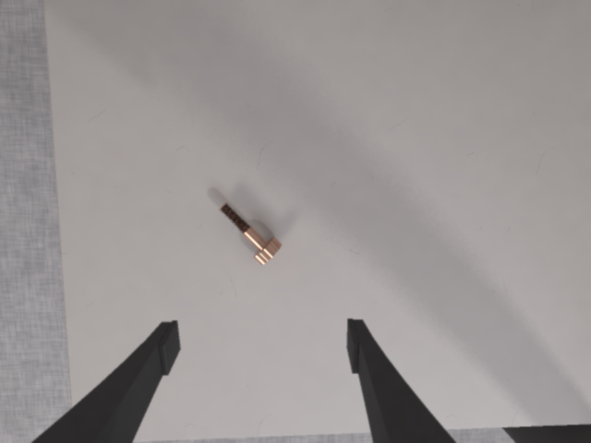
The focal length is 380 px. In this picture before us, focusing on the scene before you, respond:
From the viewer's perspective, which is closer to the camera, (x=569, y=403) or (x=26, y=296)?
(x=569, y=403)

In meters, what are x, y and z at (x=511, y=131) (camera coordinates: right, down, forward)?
(0.183, -0.076, 0.325)

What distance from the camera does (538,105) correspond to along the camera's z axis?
32.4 centimetres

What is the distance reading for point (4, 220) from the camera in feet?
3.371

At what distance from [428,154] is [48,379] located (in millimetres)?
1238

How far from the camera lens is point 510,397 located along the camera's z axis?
360 millimetres

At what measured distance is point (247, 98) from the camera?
304 millimetres

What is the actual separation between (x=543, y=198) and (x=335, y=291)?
19.9 centimetres

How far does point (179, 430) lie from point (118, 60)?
313 millimetres

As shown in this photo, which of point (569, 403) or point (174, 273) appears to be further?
point (569, 403)

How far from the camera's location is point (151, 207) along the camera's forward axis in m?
0.310

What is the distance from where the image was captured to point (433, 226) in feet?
1.085

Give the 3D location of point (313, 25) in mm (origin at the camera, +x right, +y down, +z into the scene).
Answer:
(14, -154, 301)

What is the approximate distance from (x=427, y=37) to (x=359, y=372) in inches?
10.84

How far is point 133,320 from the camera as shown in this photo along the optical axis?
0.322 meters

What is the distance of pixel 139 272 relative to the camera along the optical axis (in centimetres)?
31.7

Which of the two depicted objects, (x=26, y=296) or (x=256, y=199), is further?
(x=26, y=296)
